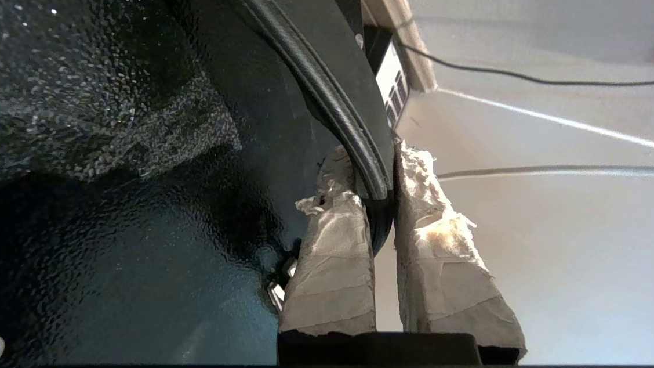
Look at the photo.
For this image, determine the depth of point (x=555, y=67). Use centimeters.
35.8 centimeters, roughly.

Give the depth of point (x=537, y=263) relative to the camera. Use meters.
Around 0.525 meters.

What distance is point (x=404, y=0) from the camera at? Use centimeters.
The camera is 34.4 centimeters from point (x=404, y=0).

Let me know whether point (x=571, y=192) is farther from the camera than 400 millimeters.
yes

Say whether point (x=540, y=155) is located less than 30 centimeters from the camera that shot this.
no

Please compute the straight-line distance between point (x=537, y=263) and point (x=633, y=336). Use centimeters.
That's roughly 14.3 centimeters.

